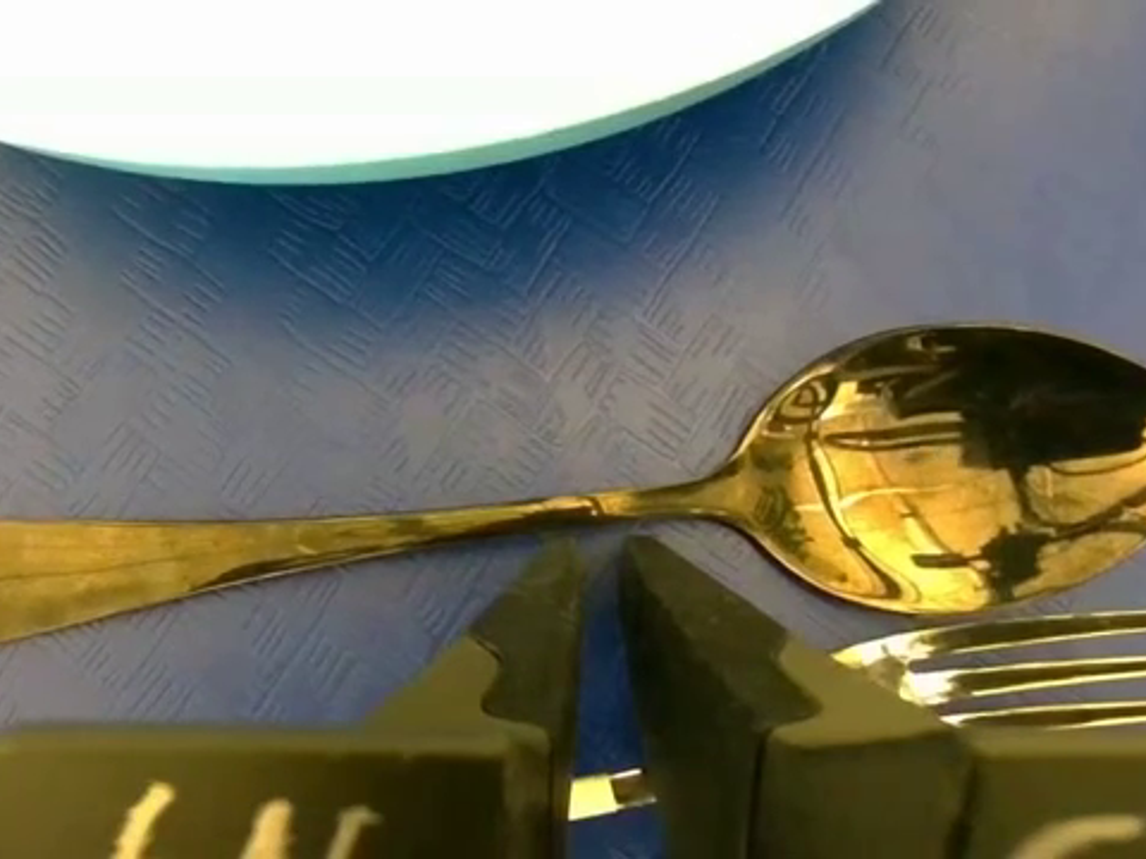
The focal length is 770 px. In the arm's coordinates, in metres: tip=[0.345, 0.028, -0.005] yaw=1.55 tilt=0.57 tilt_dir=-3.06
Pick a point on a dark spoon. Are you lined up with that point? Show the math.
Dark spoon: at (543, 514)
Going straight down, the gripper lands at: (596, 564)
Error right in the image ≈ -0.007 m
Error up in the image ≈ 0.007 m
Image right, in the arm's axes = (cos(yaw), sin(yaw)) = (cos(1.55), sin(1.55)) = (0.021, 1.000)
Image up, in the arm's axes = (-sin(yaw), cos(yaw)) = (-1.000, 0.021)
Move = error right · image right + error up · image up = -0.007 · (0.021, 1.000) + 0.007 · (-1.000, 0.021) = (-0.007, -0.007) m
Goal = tip + move = (0.345, 0.028) + (-0.007, -0.007) = (0.338, 0.021) m
Length of the move = √((-0.007)² + (-0.007)²) = 0.010 m
Lined up (within 0.02 m)? 0.010 < 0.02, so yes
